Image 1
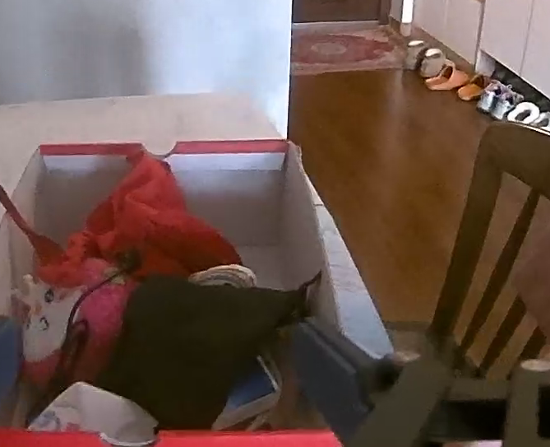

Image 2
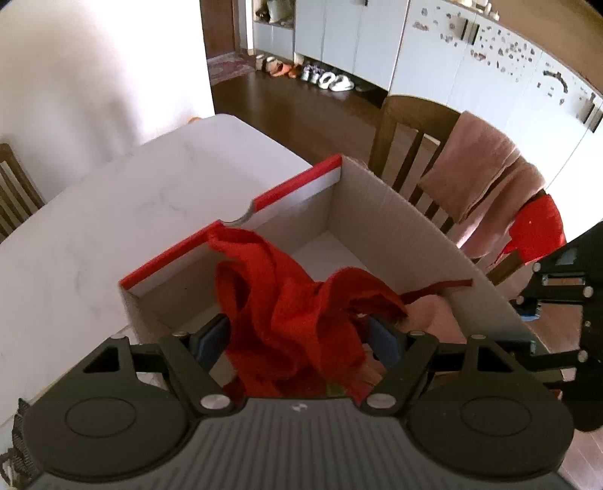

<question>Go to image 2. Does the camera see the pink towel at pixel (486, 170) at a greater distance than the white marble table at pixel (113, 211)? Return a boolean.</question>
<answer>True</answer>
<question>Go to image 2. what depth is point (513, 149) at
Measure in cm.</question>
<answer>37.7</answer>
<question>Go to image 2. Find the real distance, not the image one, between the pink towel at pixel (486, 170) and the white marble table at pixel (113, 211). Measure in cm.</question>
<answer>60.8</answer>
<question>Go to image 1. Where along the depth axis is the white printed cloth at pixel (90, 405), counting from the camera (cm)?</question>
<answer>29.5</answer>
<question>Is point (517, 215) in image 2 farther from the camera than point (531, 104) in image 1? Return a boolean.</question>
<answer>False</answer>
